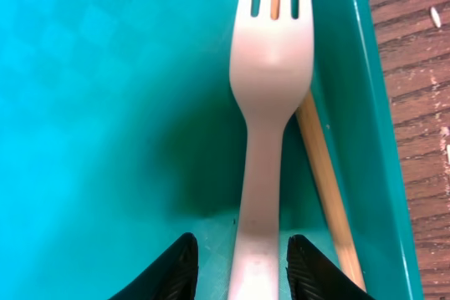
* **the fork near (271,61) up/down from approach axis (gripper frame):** Up 61 millimetres.
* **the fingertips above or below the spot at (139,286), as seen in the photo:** Above.
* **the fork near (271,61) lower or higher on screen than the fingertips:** Higher.
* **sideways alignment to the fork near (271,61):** Right 9 millimetres.
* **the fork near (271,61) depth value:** 83 millimetres.
